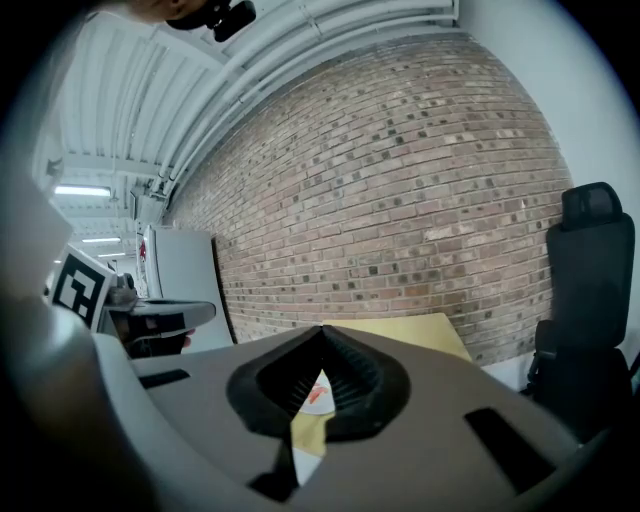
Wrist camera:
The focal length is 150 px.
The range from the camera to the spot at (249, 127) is 41.6 in.
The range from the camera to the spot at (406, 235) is 24.4 in.
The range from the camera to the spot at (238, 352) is 2.6 in.
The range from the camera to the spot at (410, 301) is 24.5 in.
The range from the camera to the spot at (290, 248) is 35.4 in.
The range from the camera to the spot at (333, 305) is 31.4 in.
